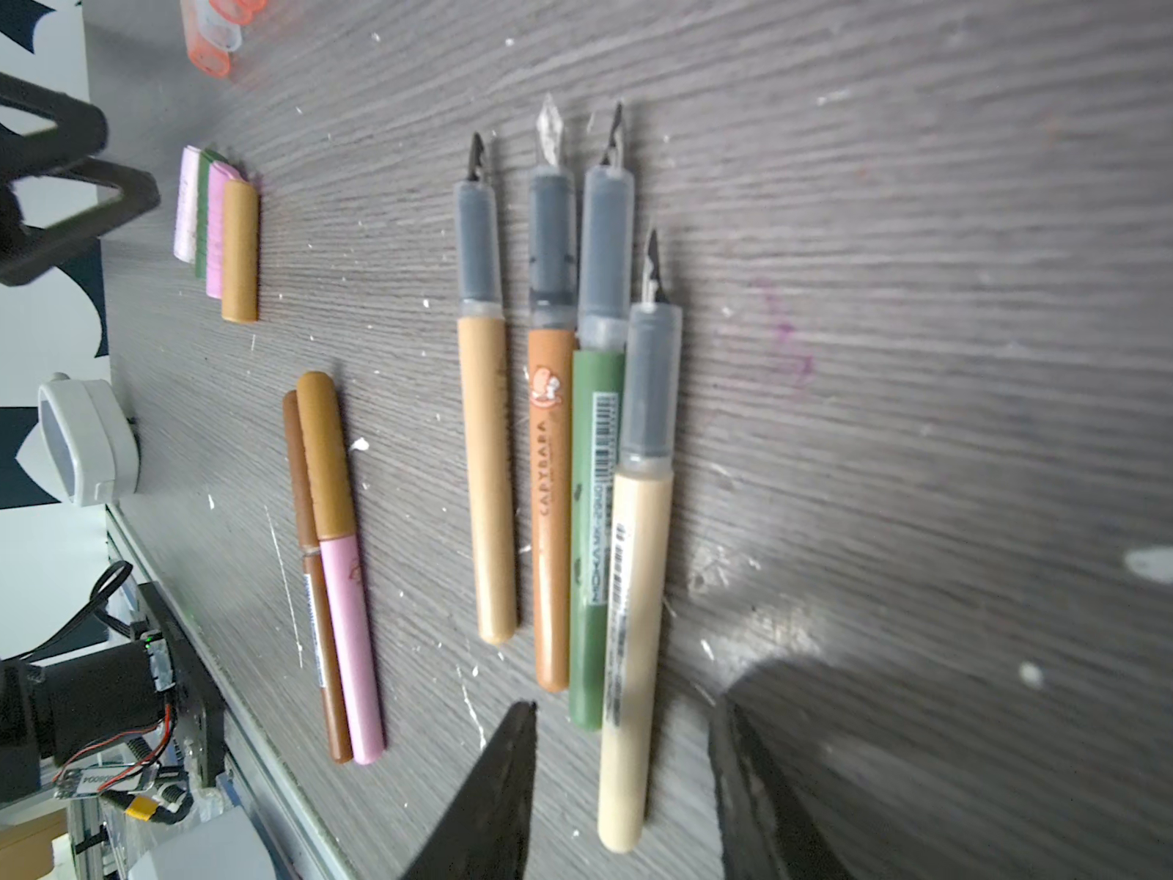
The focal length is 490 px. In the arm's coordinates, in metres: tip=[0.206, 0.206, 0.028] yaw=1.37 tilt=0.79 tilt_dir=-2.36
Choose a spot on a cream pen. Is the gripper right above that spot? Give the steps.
Cream pen: pixel (636, 633)
Spot straight below the gripper: (654, 701)
Gap right in the picture ≈ -0.003 m
Gap up in the picture ≈ 0.014 m
Picture right, in the arm's axes = (cos(yaw), sin(yaw)) = (cos(1.37), sin(1.37)) = (0.199, 0.980)
Picture up, in the arm's axes = (-sin(yaw), cos(yaw)) = (-0.980, 0.199)
Move = gap right × picture right + gap up × picture up = -0.003 × (0.199, 0.980) + 0.014 × (-0.980, 0.199) = (-0.014, 0.000) m
Goal = tip + move = (0.206, 0.206) + (-0.014, 0.000) = (0.192, 0.206) m
Length of the move = √((-0.014)² + 0.000²) = 0.014 m
Lined up (within 0.02 m)? 0.014 < 0.02, so yes
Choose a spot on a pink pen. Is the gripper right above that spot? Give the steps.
Pink pen: pixel (335, 569)
Spot straight below the gripper: (654, 701)
Gap right in the picture ≈ -0.136 m
Gap up in the picture ≈ 0.002 m
Picture right, in the arm's axes = (cos(yaw), sin(yaw)) = (cos(1.37), sin(1.37)) = (0.199, 0.980)
Picture up, in the arm's axes = (-sin(yaw), cos(yaw)) = (-0.980, 0.199)
Move = gap right × picture right + gap up × picture up = -0.136 × (0.199, 0.980) + 0.002 × (-0.980, 0.199) = (-0.029, -0.133) m
Goal = tip + move = (0.206, 0.206) + (-0.029, -0.133) = (0.177, 0.073) m
Length of the move = √((-0.029)² + (-0.133)²) = 0.136 m
Lined up (within 0.02 m)? 0.136 ≥ 0.02, so no
